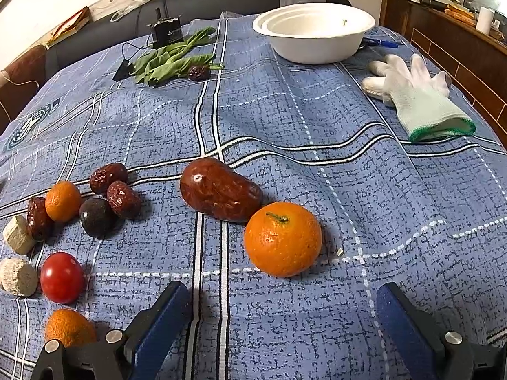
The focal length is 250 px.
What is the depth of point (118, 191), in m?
0.13
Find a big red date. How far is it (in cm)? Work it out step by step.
Location: (219, 190)
Edge pixels: (205, 214), (234, 171)
Apparent size = √((234 - 205)² + (214 - 171)²) = 52 px
Actual size ≈ 2.8 cm
Distance = focal length × actual size / apparent size = 250 × 2.8 / 52 = 13.5 cm
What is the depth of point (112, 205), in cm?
12.9
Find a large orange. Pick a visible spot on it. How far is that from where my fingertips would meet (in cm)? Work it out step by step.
Where the fingertips would meet: pixel (283, 283), depth ≈ 12.9 cm
Large orange: pixel (282, 239), depth ≈ 10.2 cm
Ahead = object depth - fingertip depth = 10.2 - 12.9 = -2.7 cm
Right of the fingertips ≈ -0.1 cm
Down from the fingertips ≈ -2.6 cm
Total distance = √(ahead² + right² + down²) = √((-2.7)² + (-0.1)² + (-2.6)²) = 3.7 cm
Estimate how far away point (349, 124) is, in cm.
17.7
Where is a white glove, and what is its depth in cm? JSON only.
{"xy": [419, 97], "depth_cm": 18.0}
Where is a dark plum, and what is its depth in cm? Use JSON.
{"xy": [97, 216], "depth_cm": 12.3}
